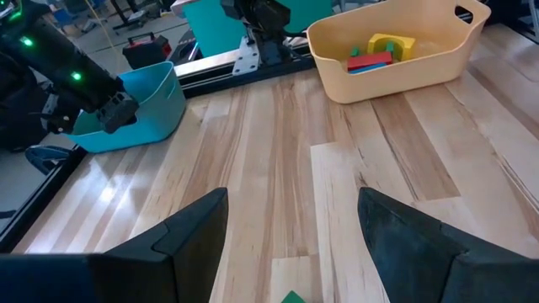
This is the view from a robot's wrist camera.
Input: Because of the yellow bin at [424, 20], which side of the frame is the risky lane, left or right?
Output: right
Input: Is there more horizontal room between the yellow bin at [424, 20] and the left edge of the photo than between it and the right edge?
Output: yes
